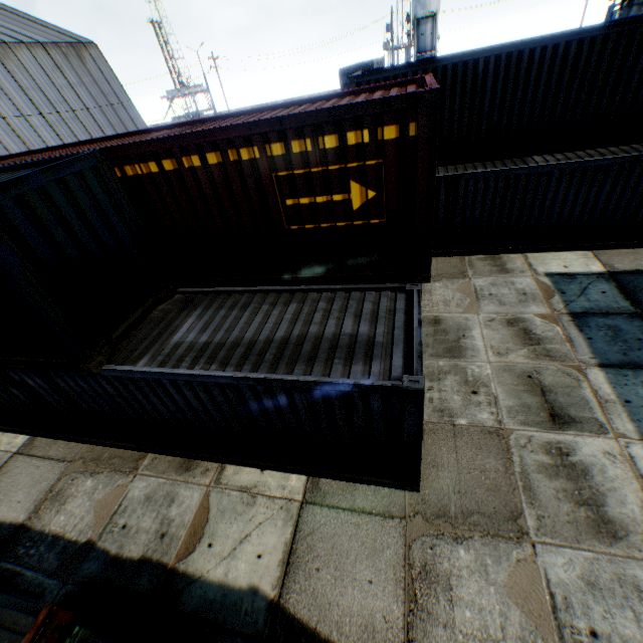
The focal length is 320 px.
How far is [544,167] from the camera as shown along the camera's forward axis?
389 inches

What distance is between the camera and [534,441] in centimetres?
643

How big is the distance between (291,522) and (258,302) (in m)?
4.29

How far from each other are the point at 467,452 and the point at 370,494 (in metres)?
2.15

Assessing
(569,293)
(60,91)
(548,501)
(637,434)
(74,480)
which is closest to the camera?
(548,501)

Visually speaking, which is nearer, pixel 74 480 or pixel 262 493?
pixel 262 493

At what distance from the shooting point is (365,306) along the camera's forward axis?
19.6ft

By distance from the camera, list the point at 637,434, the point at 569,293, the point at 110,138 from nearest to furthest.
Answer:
1. the point at 637,434
2. the point at 110,138
3. the point at 569,293

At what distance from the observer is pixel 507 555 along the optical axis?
5125 mm

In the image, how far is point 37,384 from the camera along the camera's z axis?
6773 mm

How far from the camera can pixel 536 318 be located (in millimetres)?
9031

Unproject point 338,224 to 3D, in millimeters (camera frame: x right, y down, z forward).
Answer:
(297, -1735, 5754)

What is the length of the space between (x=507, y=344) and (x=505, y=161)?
6725 mm

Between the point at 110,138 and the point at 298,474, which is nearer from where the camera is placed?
the point at 298,474

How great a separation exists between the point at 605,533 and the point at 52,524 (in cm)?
1035

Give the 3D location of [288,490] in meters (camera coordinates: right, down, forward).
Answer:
(-0.66, 3.42, 6.49)

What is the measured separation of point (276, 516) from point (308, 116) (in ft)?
22.8

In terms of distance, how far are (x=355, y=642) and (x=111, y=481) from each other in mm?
5999

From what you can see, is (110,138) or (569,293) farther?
(569,293)

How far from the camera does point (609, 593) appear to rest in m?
4.61

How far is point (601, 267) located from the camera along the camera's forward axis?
10.3m

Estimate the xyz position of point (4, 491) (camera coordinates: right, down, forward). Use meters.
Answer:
(-7.48, 4.02, 7.59)

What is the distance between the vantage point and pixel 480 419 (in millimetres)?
6984
